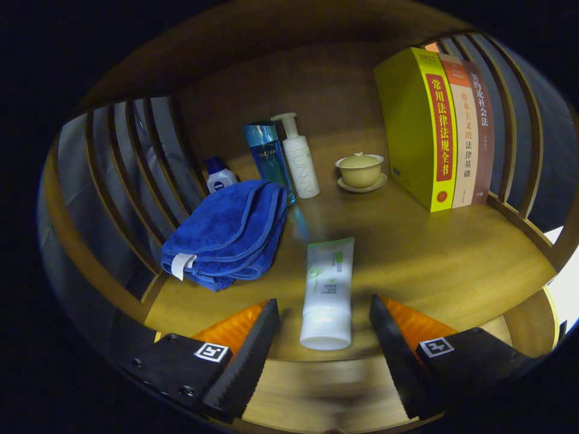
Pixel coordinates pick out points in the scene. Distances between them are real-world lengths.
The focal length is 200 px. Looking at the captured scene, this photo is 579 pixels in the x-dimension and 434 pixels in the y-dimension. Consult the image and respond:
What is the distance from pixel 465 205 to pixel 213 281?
391mm

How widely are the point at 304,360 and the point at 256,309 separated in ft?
0.233

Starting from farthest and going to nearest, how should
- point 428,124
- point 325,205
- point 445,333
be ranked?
point 325,205
point 428,124
point 445,333

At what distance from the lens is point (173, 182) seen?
359 mm

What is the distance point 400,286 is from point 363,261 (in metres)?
0.057

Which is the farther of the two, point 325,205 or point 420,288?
point 325,205

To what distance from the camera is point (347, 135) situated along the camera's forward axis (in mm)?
360

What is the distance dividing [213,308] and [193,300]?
44 millimetres

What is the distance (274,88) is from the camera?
1.044 feet

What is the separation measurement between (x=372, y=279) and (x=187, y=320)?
0.779 feet

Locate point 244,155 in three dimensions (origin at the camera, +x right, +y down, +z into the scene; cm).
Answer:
(-10.4, -15.5, 41.3)

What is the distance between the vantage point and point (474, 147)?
0.167 meters

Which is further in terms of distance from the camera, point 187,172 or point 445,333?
point 187,172

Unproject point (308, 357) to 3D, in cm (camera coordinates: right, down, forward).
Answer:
(0.9, 13.8, 12.7)

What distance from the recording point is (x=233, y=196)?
0.279 metres

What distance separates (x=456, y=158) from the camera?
18.7cm

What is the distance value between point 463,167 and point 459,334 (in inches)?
10.37

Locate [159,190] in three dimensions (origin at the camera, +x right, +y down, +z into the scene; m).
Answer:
(-0.255, -0.060, 0.318)

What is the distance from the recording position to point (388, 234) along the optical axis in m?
0.235

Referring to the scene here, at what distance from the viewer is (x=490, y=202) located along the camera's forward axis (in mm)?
198

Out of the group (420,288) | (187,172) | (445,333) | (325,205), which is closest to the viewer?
(445,333)

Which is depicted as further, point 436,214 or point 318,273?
point 436,214

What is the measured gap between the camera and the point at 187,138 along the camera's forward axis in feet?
1.303
